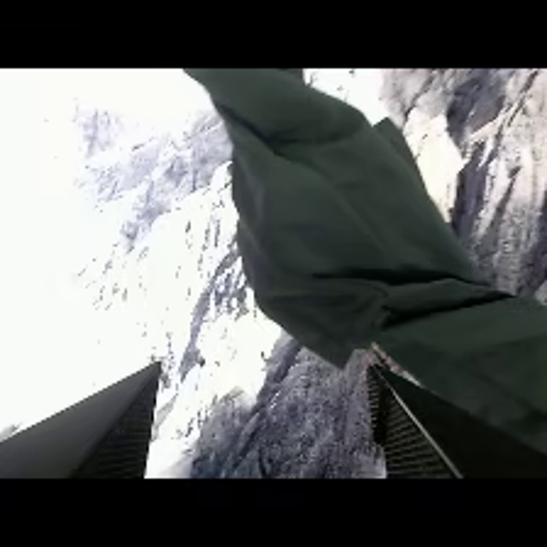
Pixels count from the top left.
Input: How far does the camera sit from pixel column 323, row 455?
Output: 0.503 m.
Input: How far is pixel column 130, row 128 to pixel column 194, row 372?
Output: 0.195 m.
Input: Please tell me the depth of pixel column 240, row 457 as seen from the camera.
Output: 0.484 m.
